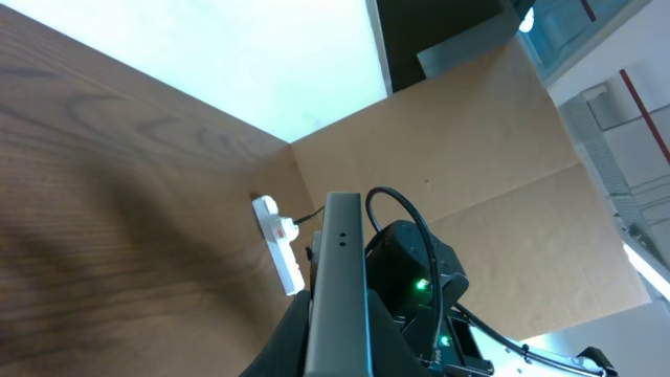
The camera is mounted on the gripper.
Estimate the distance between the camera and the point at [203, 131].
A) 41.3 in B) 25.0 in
B) 25.0 in
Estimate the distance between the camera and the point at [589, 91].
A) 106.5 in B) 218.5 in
A) 106.5 in
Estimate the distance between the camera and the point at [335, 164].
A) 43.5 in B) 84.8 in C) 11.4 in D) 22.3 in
A) 43.5 in
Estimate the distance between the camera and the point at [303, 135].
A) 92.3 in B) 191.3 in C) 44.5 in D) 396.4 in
C) 44.5 in
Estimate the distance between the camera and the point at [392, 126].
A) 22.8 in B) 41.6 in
B) 41.6 in
